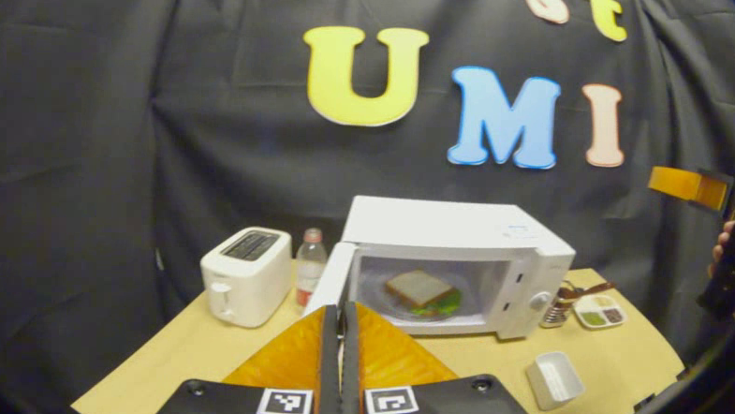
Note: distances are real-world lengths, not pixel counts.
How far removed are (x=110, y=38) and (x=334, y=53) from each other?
0.675 metres

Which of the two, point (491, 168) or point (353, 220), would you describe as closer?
point (353, 220)

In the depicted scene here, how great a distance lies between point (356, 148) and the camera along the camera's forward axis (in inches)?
32.17

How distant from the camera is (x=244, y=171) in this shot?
0.799 metres

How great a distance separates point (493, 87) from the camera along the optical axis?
30.18 inches

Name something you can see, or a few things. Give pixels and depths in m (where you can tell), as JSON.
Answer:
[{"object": "microwave", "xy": [458, 263]}, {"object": "sandwich", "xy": [420, 289], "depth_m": 0.662}]

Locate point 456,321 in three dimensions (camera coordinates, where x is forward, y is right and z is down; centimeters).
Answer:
(58.9, 19.5, 28.5)

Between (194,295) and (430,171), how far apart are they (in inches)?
39.40

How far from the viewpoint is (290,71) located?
29.57 inches

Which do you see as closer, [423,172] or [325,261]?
[325,261]

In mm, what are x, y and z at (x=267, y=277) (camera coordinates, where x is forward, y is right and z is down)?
(584, -203, 172)

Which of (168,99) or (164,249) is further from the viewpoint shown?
(164,249)

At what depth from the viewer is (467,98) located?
782 millimetres

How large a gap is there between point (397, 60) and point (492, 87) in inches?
11.79

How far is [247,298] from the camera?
21.01 inches

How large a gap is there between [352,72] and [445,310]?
73.8 cm

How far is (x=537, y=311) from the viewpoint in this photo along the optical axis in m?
0.517

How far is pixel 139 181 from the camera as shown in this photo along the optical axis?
0.711 metres
